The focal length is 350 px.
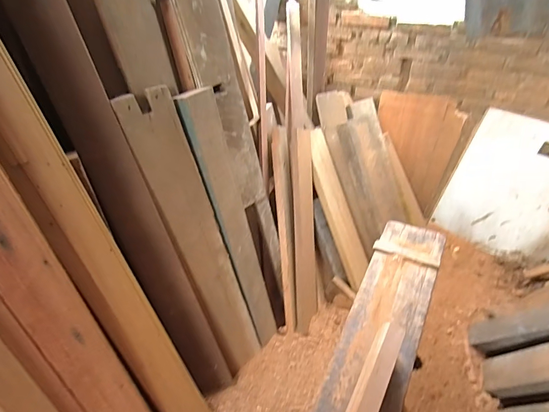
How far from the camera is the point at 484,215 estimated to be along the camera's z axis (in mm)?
1687

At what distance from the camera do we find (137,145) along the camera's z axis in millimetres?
829

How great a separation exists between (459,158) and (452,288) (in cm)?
59.2

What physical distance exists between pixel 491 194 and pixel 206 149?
139.2 centimetres

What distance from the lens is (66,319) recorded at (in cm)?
70.8

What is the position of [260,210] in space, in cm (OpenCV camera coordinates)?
(-4.8, 1.5, 121.9)

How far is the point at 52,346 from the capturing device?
0.692 m

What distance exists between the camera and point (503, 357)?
1.255 meters

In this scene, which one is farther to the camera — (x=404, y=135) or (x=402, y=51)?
(x=404, y=135)

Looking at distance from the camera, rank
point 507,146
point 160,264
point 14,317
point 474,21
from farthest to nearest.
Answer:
point 507,146 → point 474,21 → point 160,264 → point 14,317

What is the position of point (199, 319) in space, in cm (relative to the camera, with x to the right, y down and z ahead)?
(-22.2, 33.4, 102.7)

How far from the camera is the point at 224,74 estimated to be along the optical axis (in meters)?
1.002

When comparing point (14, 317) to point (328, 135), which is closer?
point (14, 317)

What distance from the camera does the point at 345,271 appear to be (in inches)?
57.67

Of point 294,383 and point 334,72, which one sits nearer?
point 294,383

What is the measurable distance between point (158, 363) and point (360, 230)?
988 mm

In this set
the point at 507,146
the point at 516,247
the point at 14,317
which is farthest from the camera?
the point at 516,247

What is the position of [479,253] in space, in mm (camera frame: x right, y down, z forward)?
(1027, 236, 1749)

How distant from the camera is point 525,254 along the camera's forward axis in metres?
1.670

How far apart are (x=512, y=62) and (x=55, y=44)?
60.58 inches

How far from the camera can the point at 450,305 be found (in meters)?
1.507

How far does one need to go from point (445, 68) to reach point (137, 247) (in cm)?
141.3

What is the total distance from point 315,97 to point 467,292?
110.2cm
